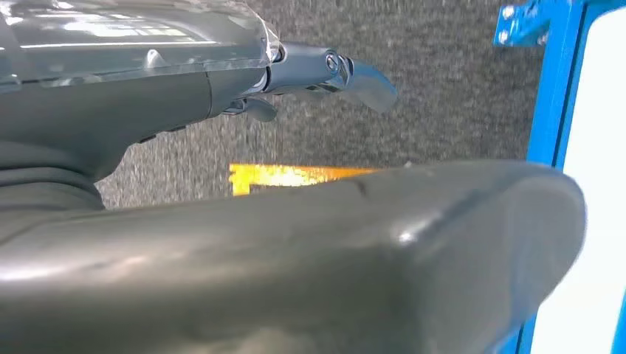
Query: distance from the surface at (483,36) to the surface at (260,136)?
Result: approximately 36.0 cm
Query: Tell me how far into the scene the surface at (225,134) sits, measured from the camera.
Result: approximately 55.9 cm
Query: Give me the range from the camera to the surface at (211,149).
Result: approximately 57.3 cm
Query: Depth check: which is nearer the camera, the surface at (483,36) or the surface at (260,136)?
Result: the surface at (483,36)
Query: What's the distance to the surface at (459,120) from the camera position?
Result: approximately 44.9 cm
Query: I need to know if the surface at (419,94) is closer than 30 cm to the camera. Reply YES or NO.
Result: NO
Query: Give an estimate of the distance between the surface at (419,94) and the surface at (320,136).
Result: approximately 16.2 cm
